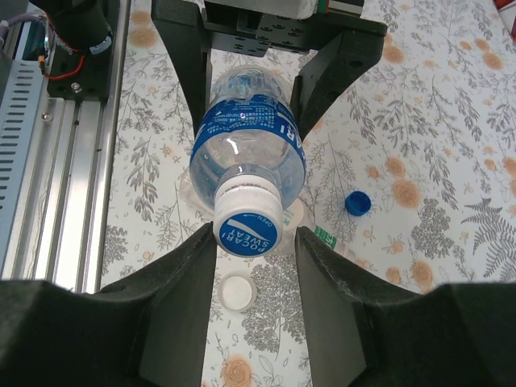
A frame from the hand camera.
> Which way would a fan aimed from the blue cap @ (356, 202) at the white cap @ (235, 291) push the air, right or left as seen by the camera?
left
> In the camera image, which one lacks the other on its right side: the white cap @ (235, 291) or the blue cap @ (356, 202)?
the blue cap
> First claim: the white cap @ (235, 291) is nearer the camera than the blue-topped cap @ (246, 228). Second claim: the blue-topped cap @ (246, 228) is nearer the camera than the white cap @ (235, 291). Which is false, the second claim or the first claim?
the first claim
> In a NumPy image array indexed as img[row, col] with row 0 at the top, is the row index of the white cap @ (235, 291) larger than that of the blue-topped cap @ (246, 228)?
yes
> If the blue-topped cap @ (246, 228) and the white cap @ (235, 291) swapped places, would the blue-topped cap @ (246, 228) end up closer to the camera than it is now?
no
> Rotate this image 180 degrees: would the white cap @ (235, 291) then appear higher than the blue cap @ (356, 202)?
yes
